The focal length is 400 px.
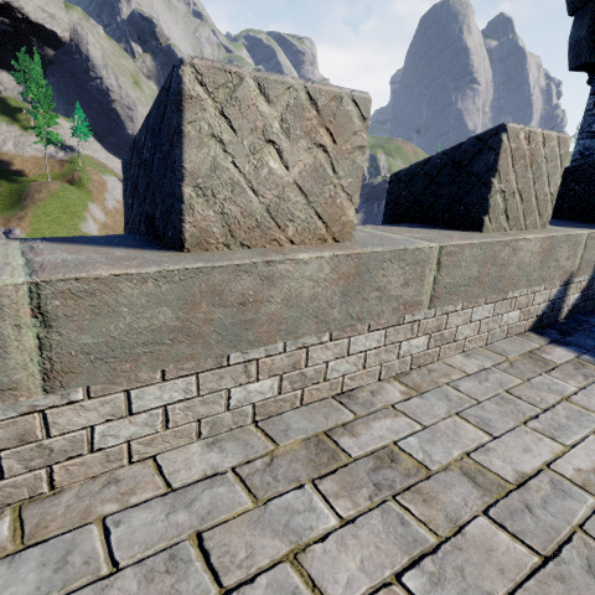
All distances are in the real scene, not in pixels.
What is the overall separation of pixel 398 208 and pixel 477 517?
3.36m

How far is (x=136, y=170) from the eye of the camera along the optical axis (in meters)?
2.60

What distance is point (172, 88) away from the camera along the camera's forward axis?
76.3 inches

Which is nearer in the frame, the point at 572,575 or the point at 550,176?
the point at 572,575

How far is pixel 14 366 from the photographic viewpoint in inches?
61.6

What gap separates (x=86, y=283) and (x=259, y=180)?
115 centimetres

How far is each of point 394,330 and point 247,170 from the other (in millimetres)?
1650

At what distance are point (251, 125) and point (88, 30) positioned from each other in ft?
304

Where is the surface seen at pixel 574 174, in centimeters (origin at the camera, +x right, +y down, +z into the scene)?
(386, -175, 589)

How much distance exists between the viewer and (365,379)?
10.0 feet

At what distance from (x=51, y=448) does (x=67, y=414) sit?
0.18 m

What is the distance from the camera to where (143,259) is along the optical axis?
6.39 ft

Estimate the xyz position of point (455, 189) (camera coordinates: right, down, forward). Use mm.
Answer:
(1552, -1086, 4065)

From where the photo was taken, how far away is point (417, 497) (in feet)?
6.85

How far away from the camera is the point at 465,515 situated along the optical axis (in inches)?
79.7

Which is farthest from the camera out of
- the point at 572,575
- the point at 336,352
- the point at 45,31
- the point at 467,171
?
the point at 45,31

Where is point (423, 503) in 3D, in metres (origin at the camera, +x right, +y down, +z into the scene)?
(0.62, 1.02, 2.05)

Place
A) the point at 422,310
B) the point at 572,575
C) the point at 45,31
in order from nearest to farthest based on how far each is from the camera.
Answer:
1. the point at 572,575
2. the point at 422,310
3. the point at 45,31

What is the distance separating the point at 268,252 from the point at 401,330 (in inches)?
53.3

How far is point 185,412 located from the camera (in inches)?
85.2

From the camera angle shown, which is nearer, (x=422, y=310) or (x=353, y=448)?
(x=353, y=448)

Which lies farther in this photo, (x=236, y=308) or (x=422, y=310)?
(x=422, y=310)

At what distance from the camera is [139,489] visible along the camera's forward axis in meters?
1.91
